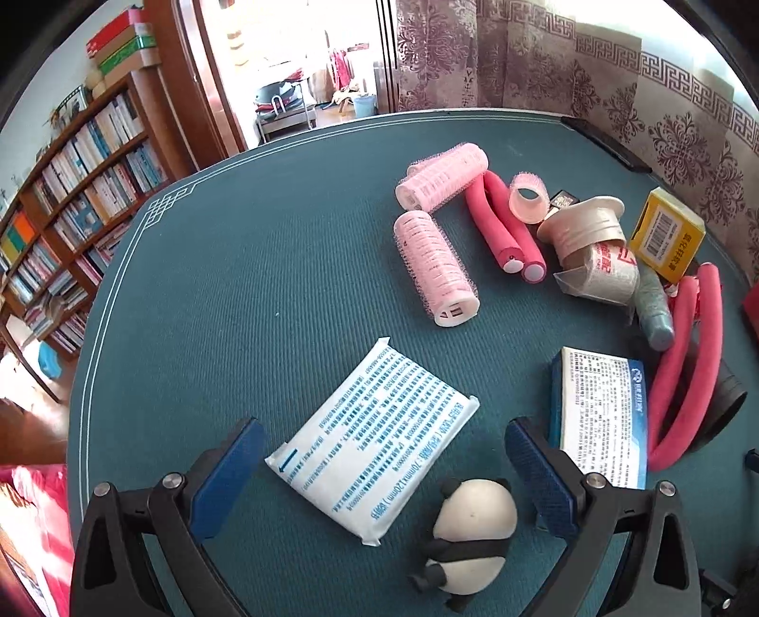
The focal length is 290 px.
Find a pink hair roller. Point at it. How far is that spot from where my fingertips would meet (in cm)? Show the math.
Where the fingertips would meet: pixel (383, 407), depth ≈ 13.1 cm
Pink hair roller: pixel (446, 290), depth ≈ 13.7 cm
Forward = object depth - fingertip depth = 13.7 - 13.1 = 0.6 cm
Right of the fingertips ≈ 3.0 cm
Down from the fingertips ≈ -5.4 cm
Distance = √(forward² + right² + down²) = √(0.6² + 3.0² + (-5.4)²) = 6.2 cm
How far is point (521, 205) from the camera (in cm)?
15.9
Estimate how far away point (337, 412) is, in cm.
12.2
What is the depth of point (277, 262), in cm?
19.3
